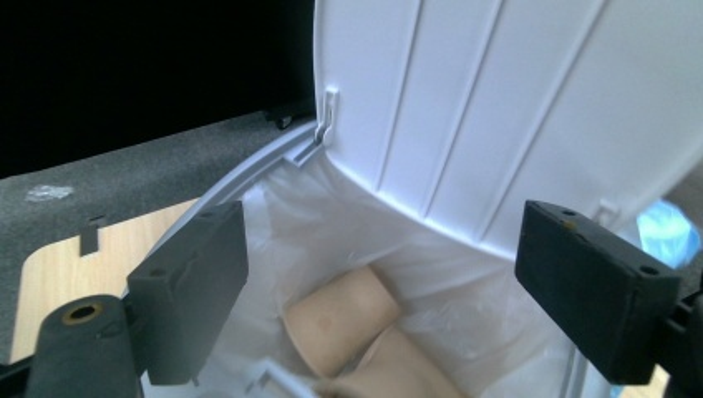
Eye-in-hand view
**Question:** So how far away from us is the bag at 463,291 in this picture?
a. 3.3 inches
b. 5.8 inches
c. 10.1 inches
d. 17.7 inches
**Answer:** c. 10.1 inches

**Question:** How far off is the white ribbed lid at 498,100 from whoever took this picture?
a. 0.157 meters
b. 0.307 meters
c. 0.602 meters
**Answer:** a. 0.157 meters

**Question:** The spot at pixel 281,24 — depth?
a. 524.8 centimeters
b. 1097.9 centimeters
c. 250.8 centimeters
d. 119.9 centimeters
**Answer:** d. 119.9 centimeters

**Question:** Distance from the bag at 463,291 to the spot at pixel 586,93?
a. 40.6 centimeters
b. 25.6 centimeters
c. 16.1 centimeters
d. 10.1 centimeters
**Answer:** c. 16.1 centimeters

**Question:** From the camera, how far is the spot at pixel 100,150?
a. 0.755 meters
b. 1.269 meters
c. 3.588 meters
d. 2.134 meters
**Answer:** b. 1.269 meters

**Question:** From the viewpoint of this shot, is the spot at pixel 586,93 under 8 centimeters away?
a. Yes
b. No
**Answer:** b. No

